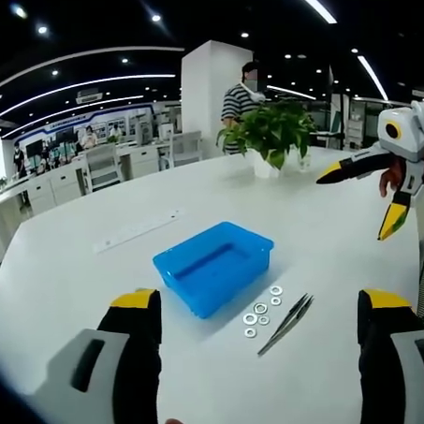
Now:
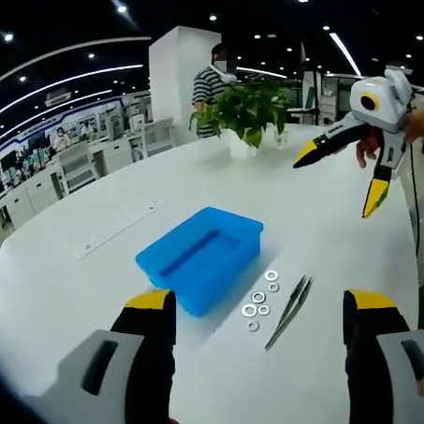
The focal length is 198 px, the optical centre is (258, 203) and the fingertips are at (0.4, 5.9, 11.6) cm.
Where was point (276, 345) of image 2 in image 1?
[269, 352]
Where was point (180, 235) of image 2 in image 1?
[196, 244]
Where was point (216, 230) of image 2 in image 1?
[230, 243]
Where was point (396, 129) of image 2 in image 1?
[417, 158]
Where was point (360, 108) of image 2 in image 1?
[385, 135]
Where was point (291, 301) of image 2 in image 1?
[290, 315]
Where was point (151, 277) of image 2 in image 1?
[165, 278]
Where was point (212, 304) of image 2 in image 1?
[217, 309]
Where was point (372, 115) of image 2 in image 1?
[395, 143]
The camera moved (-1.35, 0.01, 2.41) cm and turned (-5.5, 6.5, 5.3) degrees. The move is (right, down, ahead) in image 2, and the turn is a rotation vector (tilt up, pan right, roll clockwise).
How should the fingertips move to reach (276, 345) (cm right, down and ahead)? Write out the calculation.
In image 1: (269, 352)
Lens distortion: too large to triangulate
Depth by eye ≈ 17.9 cm
Right of the camera ≈ 1.9 cm
Down from the camera ≈ 15.8 cm
From the fingertips = (right, down, depth) - fingertips = (1.9, 15.8, 17.9) - (0.4, 5.9, 11.6) = (1.5, 9.9, 6.3) cm
Between the fingers? no
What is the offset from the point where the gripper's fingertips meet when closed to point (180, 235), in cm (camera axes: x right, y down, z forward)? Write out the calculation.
In image 1: (196, 244)
Lens distortion: small
With the camera's turn undone = (196, 244) rotated by (5.5, -6.5, -5.3) degrees = (175, 233)
Disparity in x = 175 - 180 = -5 px, too small to triangulate
Depth by eye ≈ 30.3 cm
Right of the camera ≈ -12.8 cm
Down from the camera ≈ 5.2 cm
From the fingertips = (right, down, depth) - fingertips = (-12.8, 5.2, 30.3) - (0.4, 5.9, 11.6) = (-13.2, -0.7, 18.7) cm
Between the fingers? no
